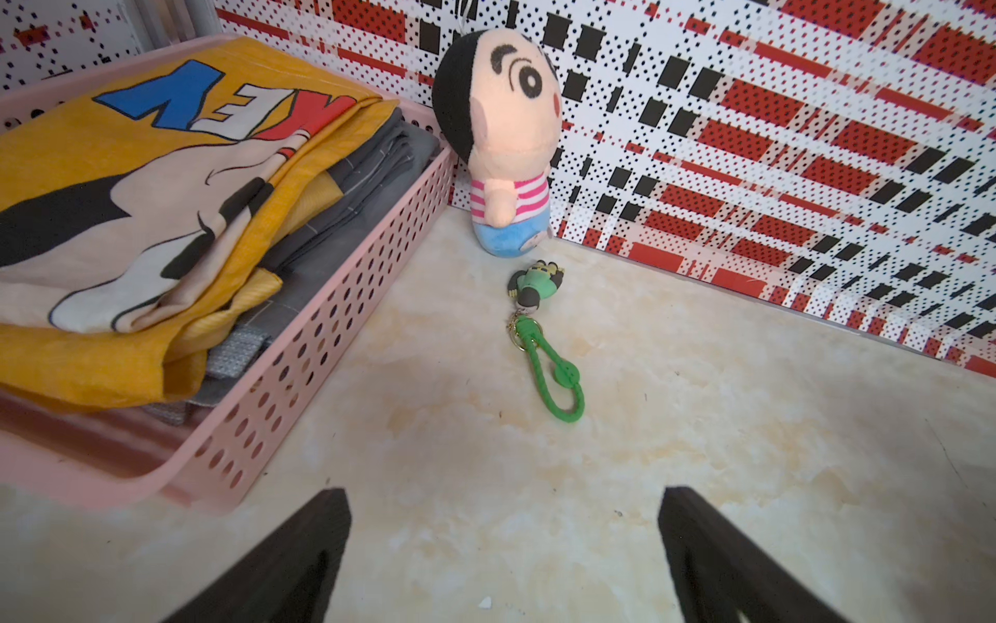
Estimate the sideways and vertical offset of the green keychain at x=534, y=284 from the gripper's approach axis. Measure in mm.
right: 29 mm, down: 39 mm
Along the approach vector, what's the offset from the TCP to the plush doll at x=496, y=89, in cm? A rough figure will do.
22 cm
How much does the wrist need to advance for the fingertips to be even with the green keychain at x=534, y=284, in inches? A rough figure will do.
9 in
